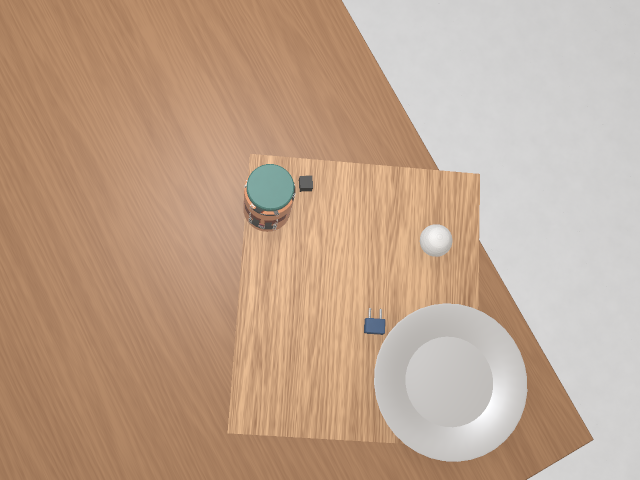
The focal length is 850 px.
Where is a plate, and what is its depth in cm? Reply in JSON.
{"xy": [450, 382], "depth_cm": 145.9}
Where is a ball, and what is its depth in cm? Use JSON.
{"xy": [436, 240], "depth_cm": 145.9}
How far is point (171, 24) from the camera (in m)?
1.56
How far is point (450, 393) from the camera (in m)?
1.45
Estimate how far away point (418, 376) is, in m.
1.46
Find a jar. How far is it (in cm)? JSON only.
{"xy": [268, 197], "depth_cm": 135.5}
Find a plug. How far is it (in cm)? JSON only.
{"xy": [374, 324], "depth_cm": 145.3}
